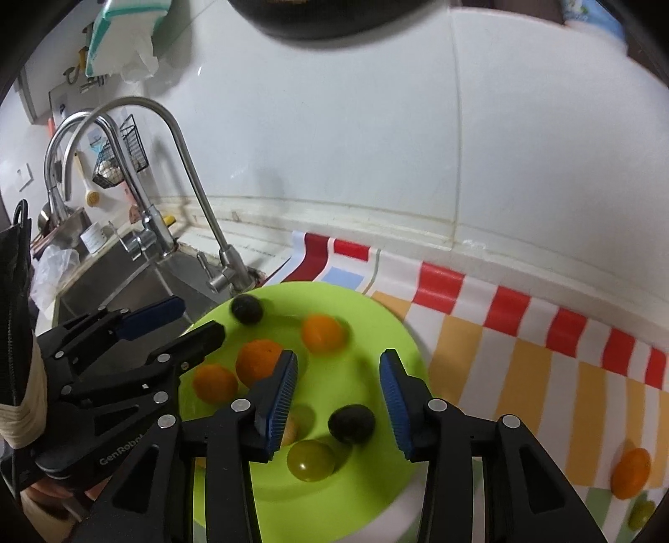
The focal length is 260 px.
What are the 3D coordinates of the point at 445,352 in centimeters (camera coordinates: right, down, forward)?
(8.4, 5.1, 18.8)

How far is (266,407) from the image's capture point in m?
0.08

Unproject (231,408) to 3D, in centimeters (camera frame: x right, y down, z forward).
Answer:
(-3.6, 4.1, 7.5)

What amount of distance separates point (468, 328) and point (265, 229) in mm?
280

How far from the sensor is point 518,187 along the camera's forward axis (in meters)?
0.15

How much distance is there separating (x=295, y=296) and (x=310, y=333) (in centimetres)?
5.3

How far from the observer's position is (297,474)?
0.12 metres

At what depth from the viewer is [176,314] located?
0.16 metres

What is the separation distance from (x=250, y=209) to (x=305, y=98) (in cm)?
19.2

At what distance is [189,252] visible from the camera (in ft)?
1.36

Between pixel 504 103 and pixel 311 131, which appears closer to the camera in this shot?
pixel 504 103

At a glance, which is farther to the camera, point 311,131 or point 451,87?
point 311,131

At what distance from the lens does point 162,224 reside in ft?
1.32

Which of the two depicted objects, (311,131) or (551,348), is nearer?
(551,348)

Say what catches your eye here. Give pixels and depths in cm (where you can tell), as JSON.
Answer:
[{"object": "green fruit", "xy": [642, 513]}, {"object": "cloth", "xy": [522, 376], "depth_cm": 15.5}, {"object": "lime-green plate", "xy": [376, 317], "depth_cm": 20.0}]

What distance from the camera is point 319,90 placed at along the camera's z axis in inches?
7.16

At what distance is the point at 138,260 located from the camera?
18.21 inches

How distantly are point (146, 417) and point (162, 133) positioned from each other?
0.52m
